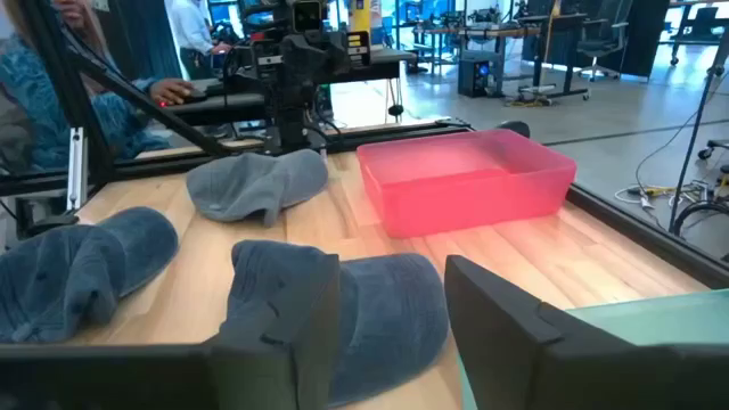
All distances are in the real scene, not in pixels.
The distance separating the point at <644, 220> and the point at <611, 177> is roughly 2.4 m.
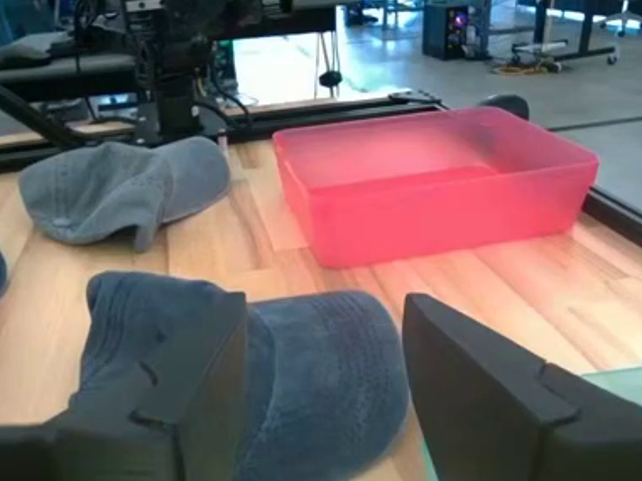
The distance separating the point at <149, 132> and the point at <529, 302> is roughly 0.5 m.
